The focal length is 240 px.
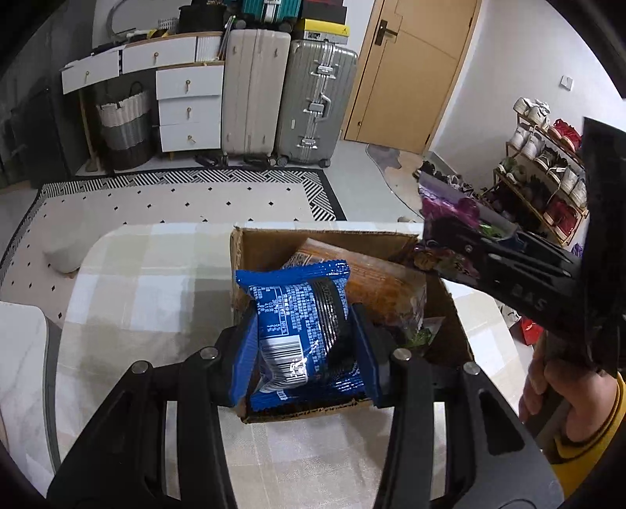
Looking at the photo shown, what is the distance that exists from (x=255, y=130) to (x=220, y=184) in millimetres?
375

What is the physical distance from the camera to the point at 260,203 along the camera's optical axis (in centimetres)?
120.6

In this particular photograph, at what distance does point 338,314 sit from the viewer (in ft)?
0.39

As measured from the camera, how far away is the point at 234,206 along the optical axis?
115.6 cm

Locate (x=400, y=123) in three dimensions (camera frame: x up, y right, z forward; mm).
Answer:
(1250, 923, 2091)

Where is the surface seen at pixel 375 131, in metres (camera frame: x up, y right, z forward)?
(1.133, 0.647, 2.114)

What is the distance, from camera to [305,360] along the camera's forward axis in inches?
4.35

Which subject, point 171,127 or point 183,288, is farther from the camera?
point 171,127

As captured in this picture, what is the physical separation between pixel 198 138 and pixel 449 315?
146.7cm

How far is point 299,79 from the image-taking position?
3.487 ft

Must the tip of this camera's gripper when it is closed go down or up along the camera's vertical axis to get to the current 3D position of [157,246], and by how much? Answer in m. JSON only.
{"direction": "up", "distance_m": 0.035}

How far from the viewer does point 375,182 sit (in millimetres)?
1623

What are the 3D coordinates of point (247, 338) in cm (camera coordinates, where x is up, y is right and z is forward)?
(-3.7, -2.5, 9.0)

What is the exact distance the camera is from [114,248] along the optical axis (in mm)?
294

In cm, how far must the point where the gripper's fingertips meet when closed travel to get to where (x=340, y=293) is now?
2.0

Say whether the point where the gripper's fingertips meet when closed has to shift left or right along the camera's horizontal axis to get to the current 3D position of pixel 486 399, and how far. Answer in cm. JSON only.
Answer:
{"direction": "right", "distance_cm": 5.9}

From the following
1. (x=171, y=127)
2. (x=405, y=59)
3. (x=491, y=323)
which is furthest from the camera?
(x=405, y=59)

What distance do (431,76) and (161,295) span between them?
2.65 m

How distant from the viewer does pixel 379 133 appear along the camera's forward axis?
213.3 centimetres

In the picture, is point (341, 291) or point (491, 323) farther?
point (491, 323)

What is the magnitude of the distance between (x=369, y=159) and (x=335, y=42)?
1.03 m

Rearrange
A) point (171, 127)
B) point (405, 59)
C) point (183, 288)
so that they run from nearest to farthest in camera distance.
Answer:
point (183, 288) < point (171, 127) < point (405, 59)

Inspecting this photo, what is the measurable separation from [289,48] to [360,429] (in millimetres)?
1454

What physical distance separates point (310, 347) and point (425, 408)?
70mm

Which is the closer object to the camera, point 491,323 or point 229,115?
point 491,323

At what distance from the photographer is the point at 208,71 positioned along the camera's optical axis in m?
0.90

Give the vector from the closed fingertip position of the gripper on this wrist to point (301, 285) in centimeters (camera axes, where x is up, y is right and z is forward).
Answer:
(1.5, -0.4, -0.7)
